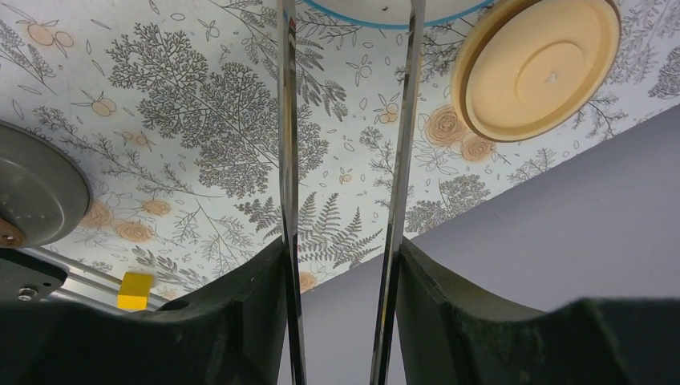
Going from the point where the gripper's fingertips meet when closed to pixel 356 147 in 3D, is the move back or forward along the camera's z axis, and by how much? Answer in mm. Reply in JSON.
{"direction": "forward", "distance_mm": 128}

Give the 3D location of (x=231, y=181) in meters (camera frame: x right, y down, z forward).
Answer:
(-0.091, -0.012, 0.282)

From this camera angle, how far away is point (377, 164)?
29.3 centimetres

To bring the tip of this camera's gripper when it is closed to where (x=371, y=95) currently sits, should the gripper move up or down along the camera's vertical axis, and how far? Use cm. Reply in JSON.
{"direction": "up", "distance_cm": 9.0}

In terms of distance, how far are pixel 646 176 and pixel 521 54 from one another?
17.7 cm

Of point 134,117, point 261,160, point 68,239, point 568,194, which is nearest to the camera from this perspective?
point 134,117

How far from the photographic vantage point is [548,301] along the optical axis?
28.8cm

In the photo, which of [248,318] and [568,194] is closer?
[248,318]

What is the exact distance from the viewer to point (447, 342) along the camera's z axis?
0.212ft

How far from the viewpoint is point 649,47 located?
254 mm

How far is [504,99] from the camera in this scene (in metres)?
0.254

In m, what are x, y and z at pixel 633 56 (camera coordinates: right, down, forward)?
(0.218, -0.105, 0.258)

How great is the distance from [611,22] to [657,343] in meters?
0.269

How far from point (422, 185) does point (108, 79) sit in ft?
0.826

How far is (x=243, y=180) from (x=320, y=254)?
0.127 m

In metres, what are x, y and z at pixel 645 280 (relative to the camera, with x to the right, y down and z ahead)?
(0.229, 0.064, 0.260)

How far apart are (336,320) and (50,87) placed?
0.331 m

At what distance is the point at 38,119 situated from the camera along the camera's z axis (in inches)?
8.75

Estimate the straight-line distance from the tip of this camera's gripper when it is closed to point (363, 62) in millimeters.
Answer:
135

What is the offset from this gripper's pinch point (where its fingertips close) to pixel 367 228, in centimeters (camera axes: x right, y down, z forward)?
(2.5, 1.5, 20.2)

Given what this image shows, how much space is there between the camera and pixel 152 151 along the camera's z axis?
252mm

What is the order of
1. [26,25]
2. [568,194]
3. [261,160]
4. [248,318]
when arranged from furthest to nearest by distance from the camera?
[568,194] → [261,160] → [26,25] → [248,318]

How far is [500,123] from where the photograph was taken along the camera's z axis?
0.270 metres

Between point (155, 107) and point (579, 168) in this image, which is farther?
point (579, 168)

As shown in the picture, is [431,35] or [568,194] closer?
[431,35]

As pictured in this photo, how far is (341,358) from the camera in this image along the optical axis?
0.368 metres

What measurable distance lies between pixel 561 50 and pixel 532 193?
6.08 inches
